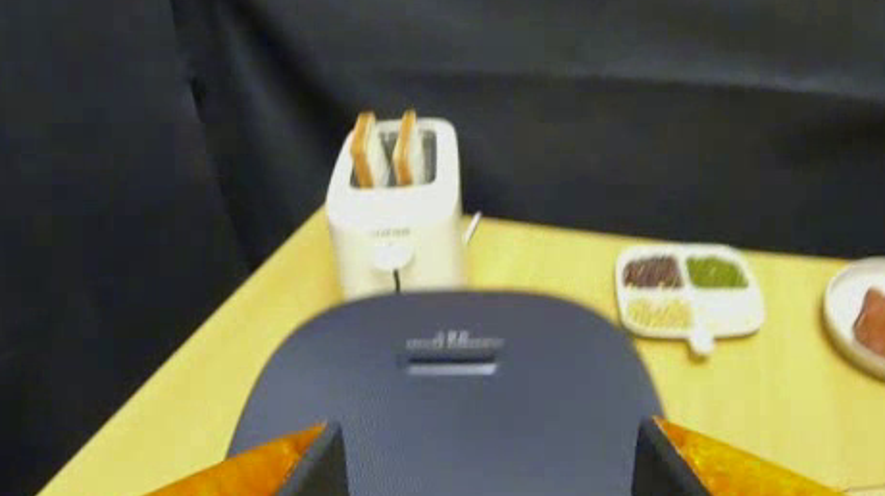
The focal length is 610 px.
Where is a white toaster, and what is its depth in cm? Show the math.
Location: (399, 223)
Opposite edges: (325, 215), (459, 200)
Span in pixels = √((459 - 325)² + (215 - 200)²) = 135 px
Physical span ≈ 10.9 cm
Distance = focal length · physical span / span in pixels = 610 · 10.9 / 135 = 49.3 cm
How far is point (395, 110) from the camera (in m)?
0.780
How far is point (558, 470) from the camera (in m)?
0.220
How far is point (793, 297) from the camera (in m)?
0.575
